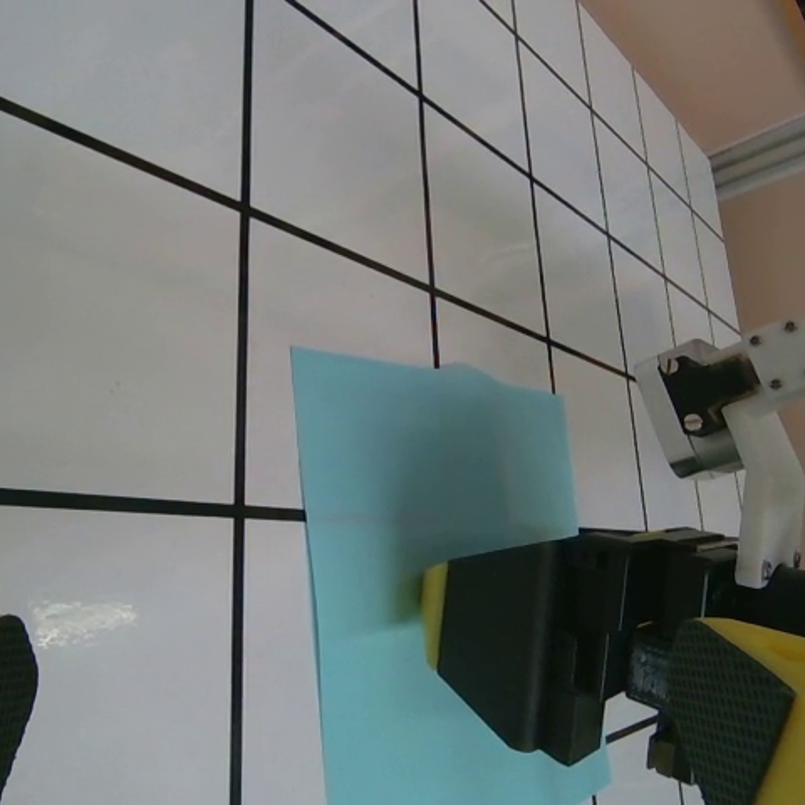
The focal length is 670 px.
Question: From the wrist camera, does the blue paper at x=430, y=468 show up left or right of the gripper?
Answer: right

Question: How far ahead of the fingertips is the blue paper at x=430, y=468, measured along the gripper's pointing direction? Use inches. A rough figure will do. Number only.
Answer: 6

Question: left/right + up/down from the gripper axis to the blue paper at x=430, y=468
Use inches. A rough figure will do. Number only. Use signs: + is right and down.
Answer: (1, 3)

